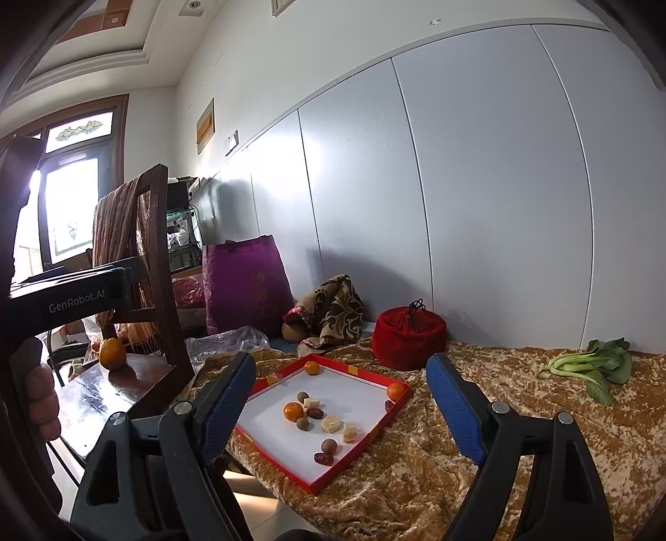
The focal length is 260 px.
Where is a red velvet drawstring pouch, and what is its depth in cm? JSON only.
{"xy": [408, 335], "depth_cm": 50.3}
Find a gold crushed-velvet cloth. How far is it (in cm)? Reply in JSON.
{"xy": [403, 491], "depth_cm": 23.3}
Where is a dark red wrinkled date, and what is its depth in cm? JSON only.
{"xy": [324, 459], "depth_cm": 29.9}
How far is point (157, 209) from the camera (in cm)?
46.4
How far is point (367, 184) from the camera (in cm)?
64.2
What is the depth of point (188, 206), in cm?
122.9
